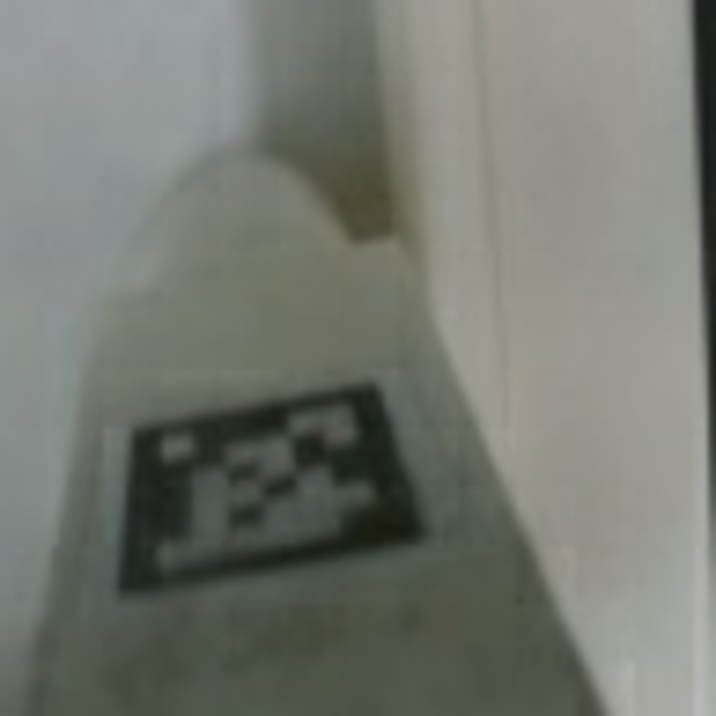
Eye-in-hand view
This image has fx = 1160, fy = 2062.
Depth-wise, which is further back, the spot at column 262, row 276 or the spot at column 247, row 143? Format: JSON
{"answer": "spot at column 247, row 143"}
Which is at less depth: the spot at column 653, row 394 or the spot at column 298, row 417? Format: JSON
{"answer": "spot at column 298, row 417"}
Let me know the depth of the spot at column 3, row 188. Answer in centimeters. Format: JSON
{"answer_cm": 13.4}
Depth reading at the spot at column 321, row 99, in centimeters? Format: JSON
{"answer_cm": 13.8}
